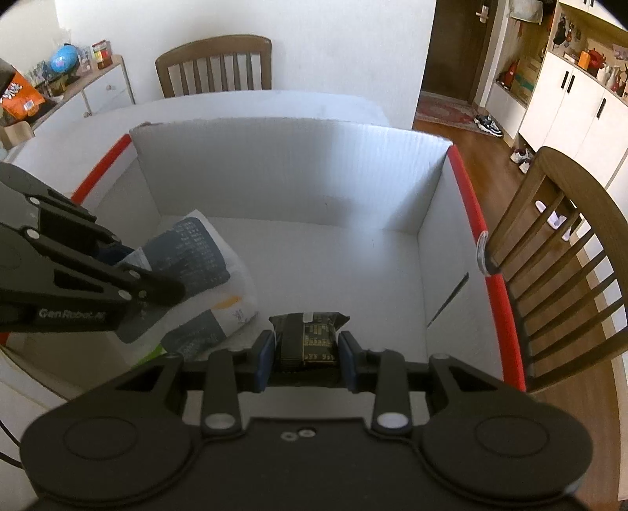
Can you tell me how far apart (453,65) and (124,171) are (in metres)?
2.98

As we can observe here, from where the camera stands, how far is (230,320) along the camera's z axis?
0.20m

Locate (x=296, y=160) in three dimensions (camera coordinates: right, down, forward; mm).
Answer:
(-9, -88, 227)

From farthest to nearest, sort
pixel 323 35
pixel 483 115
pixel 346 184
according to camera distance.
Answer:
pixel 483 115 > pixel 323 35 > pixel 346 184

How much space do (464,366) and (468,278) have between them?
0.296ft

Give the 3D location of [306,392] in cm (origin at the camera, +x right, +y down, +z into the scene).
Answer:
(-0.1, 8.6, 19.2)

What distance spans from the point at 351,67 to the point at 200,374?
122.1 cm

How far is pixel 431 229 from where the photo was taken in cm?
22.9

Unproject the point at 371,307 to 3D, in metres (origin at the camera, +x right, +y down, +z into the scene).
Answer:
(0.051, 0.031, 0.231)

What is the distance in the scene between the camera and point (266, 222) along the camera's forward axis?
0.28 metres

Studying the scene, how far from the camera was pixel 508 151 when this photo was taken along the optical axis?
1.88m

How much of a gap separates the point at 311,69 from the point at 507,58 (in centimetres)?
219.9

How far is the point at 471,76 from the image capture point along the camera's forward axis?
2.05 m

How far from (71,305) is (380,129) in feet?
0.70

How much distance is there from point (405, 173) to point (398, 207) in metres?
0.04

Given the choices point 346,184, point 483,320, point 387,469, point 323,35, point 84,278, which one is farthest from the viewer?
point 323,35

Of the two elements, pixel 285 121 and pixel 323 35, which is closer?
pixel 285 121

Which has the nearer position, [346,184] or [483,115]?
[346,184]

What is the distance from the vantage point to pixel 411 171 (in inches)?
8.59

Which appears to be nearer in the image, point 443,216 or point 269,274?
point 443,216

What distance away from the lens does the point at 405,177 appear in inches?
8.79

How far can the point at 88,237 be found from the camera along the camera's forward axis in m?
0.14

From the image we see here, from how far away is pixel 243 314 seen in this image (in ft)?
0.69
